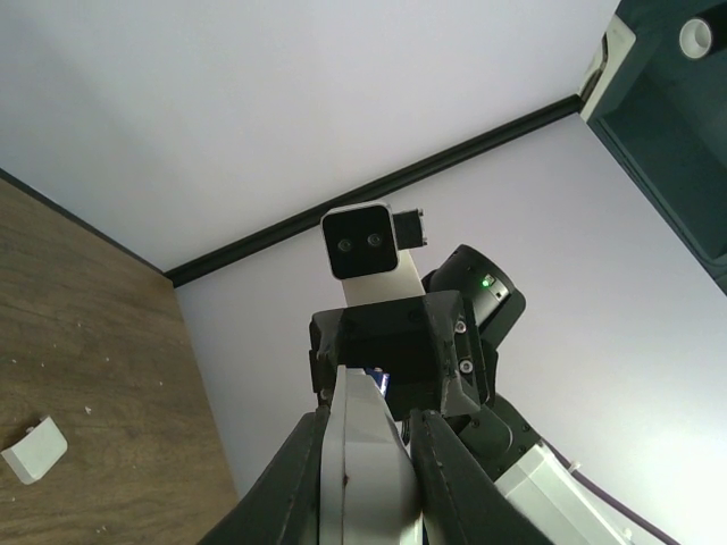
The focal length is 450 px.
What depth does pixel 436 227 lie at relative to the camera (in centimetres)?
91.5

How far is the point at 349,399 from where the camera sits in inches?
3.73

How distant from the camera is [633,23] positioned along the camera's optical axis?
87.73 inches

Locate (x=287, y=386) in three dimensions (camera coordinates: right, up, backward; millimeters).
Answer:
(-149, -205, -828)

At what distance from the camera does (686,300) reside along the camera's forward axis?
32.38 inches

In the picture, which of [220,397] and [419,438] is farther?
[220,397]

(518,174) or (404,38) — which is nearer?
(404,38)

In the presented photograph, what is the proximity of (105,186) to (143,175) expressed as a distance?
54 millimetres

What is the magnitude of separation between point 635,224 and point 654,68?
223.7 cm

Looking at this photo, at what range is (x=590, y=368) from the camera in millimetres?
799

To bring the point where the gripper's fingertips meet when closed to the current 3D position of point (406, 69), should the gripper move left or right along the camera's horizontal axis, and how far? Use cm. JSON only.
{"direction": "right", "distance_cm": 5.8}

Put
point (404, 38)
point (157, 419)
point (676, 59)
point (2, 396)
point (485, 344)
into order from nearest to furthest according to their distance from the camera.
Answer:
1. point (485, 344)
2. point (2, 396)
3. point (157, 419)
4. point (404, 38)
5. point (676, 59)

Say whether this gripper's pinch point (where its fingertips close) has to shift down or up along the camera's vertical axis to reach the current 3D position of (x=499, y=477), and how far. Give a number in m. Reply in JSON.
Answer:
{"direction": "down", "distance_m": 0.116}

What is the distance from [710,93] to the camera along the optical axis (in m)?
2.278

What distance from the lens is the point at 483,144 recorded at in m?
0.947

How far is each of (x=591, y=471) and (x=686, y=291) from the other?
1.261 ft

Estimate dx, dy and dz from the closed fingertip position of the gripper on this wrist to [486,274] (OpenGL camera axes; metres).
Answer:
(0.088, 0.036, -0.237)

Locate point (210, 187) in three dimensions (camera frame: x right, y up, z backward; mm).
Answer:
(-260, 146, -734)

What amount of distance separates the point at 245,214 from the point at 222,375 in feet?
1.013

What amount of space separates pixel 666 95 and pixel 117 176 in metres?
2.953

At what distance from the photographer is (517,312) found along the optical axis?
348mm

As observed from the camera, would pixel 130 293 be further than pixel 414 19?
Yes

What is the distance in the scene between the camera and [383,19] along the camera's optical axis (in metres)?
0.586

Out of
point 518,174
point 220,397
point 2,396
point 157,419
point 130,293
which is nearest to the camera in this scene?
point 2,396

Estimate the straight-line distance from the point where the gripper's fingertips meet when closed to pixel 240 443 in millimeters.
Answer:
784

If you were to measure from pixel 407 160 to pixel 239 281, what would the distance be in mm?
424

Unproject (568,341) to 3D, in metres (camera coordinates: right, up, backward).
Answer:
(0.370, -0.120, -0.819)
